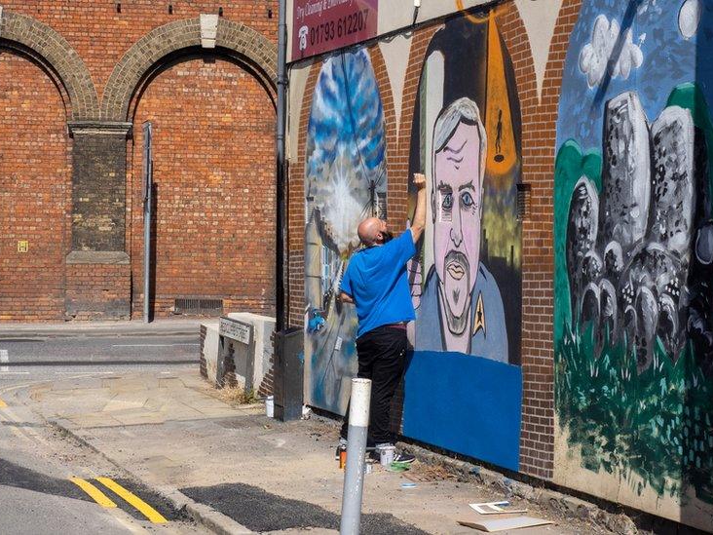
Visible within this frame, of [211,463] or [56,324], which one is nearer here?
[211,463]

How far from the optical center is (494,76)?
8.80 metres

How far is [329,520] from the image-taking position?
773cm

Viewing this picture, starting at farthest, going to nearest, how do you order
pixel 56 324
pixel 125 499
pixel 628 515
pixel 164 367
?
1. pixel 56 324
2. pixel 164 367
3. pixel 125 499
4. pixel 628 515

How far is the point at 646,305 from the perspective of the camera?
23.4 feet

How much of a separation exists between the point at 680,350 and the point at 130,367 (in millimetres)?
12902

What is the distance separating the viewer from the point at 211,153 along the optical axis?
92.9 ft

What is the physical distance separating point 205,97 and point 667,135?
72.9ft

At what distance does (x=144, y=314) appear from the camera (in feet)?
90.5

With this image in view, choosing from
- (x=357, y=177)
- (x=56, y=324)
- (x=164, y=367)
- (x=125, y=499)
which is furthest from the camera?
(x=56, y=324)

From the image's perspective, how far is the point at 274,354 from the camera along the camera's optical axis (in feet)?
40.4

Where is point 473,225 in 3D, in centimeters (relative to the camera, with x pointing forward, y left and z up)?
(896, -85, 30)

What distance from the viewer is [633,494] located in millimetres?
7205

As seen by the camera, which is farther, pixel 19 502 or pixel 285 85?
pixel 285 85

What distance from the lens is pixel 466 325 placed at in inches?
356

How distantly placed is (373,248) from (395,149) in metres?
1.31

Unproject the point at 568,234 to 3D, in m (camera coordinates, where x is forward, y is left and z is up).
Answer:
(7.91, -1.36, 0.21)

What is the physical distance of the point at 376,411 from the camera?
9.30 metres

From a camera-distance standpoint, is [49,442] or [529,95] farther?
[49,442]

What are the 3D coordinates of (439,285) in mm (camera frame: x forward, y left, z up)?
(9464, -640, -135)

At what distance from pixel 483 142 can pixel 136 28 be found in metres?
20.3

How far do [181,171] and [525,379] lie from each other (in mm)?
20767

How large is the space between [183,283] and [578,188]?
69.7 feet
